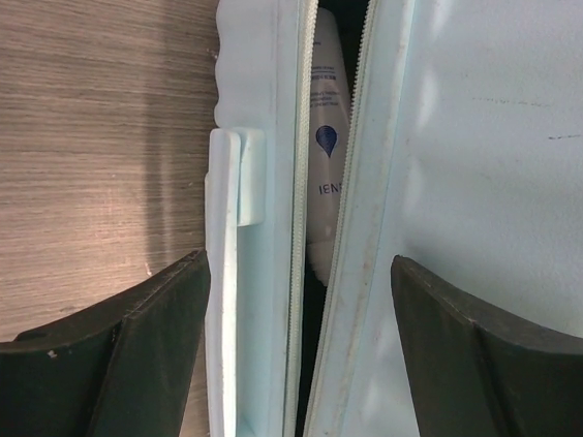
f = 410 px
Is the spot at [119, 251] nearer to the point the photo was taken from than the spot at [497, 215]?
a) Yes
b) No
b
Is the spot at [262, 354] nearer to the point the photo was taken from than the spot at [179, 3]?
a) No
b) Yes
b
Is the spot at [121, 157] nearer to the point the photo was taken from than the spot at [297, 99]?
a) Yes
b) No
b
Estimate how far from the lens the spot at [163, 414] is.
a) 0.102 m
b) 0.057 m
a
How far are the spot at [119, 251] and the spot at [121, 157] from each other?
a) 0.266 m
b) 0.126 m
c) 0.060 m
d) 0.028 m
c
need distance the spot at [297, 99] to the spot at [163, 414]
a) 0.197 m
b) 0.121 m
b
